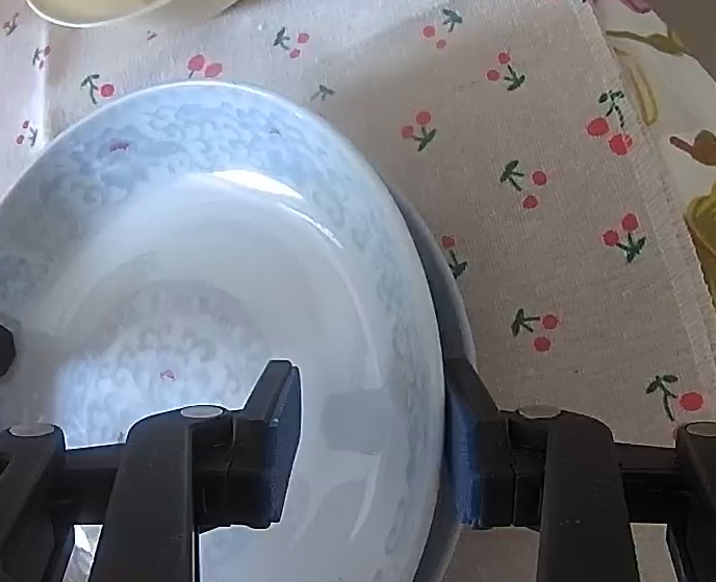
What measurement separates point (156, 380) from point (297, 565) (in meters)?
0.06

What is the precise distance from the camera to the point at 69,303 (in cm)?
20.9

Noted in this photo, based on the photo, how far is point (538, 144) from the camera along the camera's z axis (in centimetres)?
20.4

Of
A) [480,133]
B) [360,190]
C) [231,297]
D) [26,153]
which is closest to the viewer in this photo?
[360,190]

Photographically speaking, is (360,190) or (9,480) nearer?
(9,480)

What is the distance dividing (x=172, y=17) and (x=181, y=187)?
0.07 meters

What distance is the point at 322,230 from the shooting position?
0.17m

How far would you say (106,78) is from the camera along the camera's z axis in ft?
0.87

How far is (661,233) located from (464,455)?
0.11 metres

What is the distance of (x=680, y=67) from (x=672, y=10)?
36.7 cm

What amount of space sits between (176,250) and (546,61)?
0.11 metres

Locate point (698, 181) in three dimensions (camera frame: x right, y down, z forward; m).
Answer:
(0.091, -0.027, 0.193)

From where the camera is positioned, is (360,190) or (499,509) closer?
(499,509)

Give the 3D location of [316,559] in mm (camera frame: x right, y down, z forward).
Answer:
(-9, 57, 158)

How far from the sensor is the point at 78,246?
0.21 metres

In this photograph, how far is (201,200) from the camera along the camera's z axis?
0.634 feet

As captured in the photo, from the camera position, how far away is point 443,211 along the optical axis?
20.9cm

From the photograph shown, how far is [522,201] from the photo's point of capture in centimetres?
20.3

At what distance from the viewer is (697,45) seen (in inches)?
19.89

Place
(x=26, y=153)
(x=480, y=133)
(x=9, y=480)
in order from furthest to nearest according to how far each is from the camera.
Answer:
(x=26, y=153)
(x=480, y=133)
(x=9, y=480)

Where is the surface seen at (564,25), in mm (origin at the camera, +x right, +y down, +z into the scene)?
(59, -75, 206)

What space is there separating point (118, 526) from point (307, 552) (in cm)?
9.4
